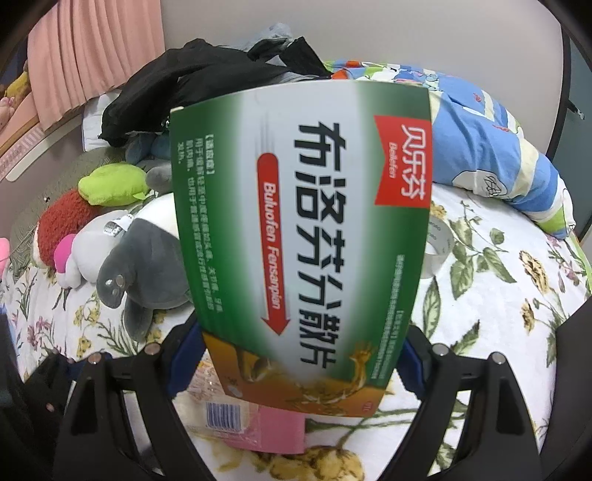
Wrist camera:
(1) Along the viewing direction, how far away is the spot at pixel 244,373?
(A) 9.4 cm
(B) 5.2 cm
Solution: A
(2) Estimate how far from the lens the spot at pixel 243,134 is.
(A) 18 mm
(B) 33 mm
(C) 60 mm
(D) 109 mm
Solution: C
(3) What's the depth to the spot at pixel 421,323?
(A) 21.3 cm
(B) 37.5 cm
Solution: A
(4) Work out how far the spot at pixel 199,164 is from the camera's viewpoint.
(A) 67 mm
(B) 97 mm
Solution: A
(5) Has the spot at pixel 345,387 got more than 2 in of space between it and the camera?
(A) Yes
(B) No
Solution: A
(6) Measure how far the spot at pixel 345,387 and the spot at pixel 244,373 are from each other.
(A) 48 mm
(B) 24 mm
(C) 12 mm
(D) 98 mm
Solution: A
